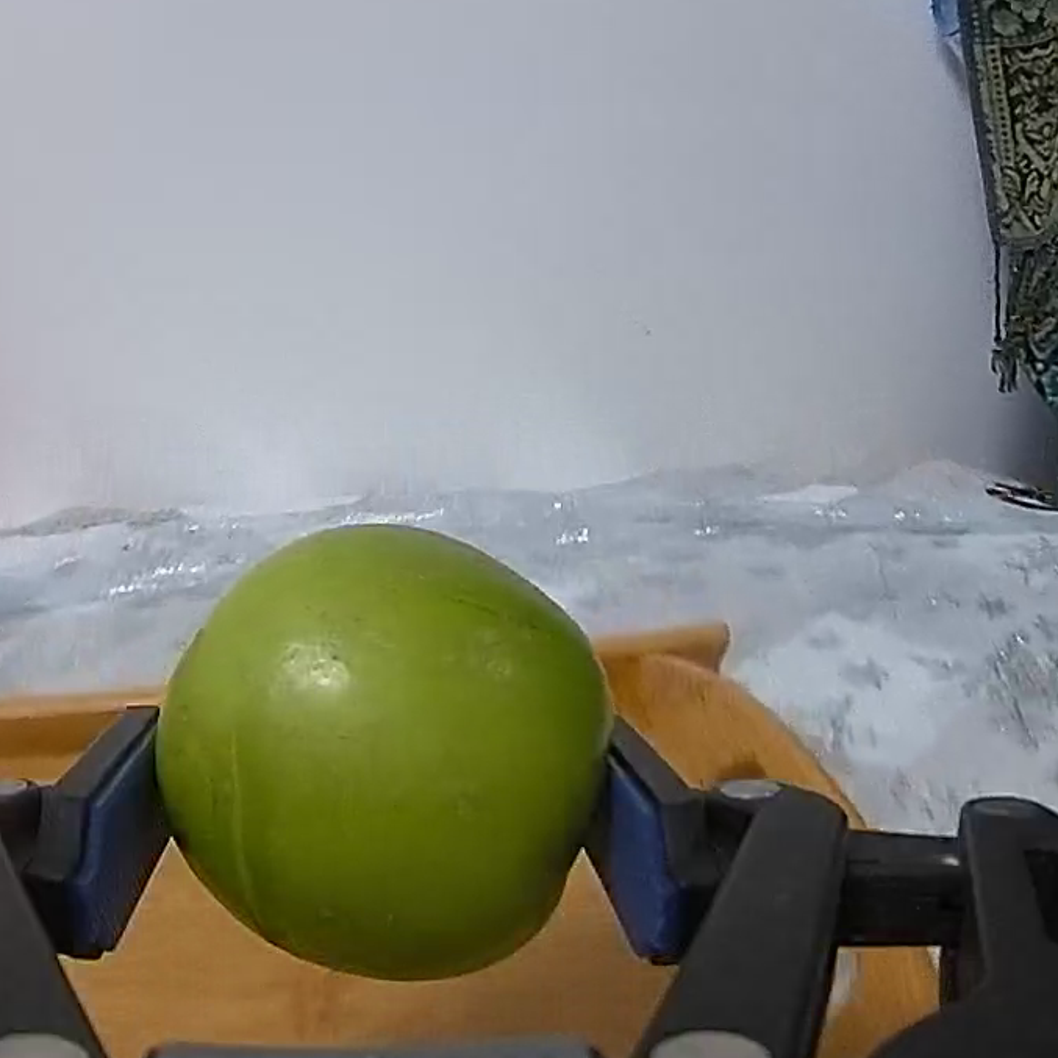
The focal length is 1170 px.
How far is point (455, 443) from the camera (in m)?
0.69
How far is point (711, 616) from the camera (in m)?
0.42
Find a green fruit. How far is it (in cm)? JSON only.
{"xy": [385, 725], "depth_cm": 10.8}
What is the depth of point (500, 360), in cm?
67.8
